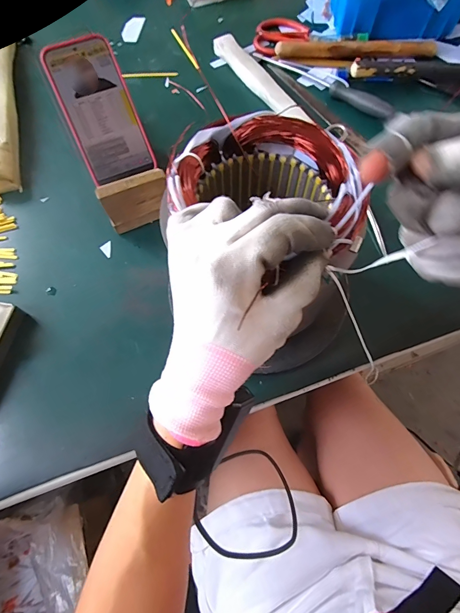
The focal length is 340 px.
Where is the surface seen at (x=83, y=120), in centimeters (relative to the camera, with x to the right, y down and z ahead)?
(-17.6, -22.3, 40.6)

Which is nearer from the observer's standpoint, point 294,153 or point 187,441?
point 187,441

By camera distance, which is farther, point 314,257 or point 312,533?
point 312,533

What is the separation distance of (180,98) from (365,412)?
22.69 inches

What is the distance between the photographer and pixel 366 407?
0.564m

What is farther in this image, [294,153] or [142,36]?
[142,36]

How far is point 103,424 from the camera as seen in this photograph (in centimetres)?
37.9

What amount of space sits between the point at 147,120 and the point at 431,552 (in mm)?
682

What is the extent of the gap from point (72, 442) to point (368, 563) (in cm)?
35.7

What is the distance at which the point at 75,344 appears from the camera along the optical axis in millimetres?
389

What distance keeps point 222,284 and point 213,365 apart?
0.048 meters

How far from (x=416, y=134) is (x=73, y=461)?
1.329 ft

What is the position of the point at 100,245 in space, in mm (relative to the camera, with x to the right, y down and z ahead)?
(-161, -76, 422)

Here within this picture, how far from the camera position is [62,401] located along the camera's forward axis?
370 millimetres

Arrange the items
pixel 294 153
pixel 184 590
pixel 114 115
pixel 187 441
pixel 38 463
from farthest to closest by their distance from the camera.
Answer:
pixel 114 115 > pixel 38 463 > pixel 294 153 > pixel 184 590 > pixel 187 441

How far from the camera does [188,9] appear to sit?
59.2 centimetres

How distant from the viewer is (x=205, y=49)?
55.4 centimetres

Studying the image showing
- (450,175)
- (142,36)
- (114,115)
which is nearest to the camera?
(450,175)

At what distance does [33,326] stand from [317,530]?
0.418 m

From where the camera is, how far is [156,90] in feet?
1.719

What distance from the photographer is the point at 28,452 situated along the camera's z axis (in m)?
0.346

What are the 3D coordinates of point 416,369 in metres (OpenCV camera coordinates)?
(0.568, 0.192, 1.037)

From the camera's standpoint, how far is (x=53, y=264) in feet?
1.360
